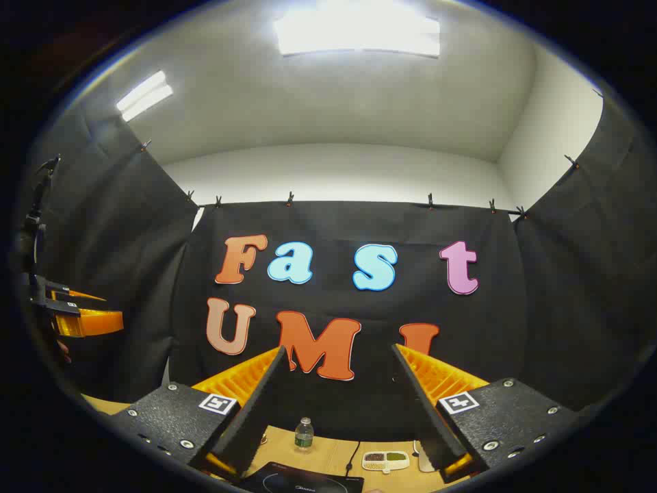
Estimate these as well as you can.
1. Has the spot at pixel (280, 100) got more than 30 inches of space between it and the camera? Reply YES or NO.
YES.
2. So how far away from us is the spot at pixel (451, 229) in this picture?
I'd estimate 34.3 inches.
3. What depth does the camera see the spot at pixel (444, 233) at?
Depth: 34.1 inches.
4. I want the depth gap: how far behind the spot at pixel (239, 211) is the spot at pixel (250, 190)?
It's 36.8 inches farther away.
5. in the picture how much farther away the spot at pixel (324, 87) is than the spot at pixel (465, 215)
Around 24.1 inches, I think.
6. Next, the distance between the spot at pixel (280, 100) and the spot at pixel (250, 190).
Around 44.1 inches.
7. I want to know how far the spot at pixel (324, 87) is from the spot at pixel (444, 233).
It's about 71.9 inches.
